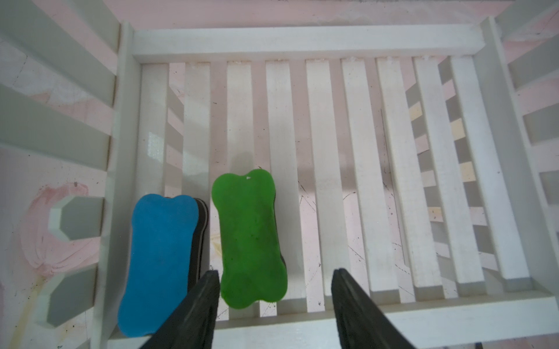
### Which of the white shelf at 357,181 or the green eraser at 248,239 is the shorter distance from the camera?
green eraser

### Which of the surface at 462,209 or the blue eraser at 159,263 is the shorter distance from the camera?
blue eraser at 159,263

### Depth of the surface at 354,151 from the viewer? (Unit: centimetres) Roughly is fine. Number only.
14

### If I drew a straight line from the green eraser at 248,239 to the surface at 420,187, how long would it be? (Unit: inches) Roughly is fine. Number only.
5

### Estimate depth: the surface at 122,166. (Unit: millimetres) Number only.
126

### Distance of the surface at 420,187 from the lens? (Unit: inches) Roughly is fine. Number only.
6

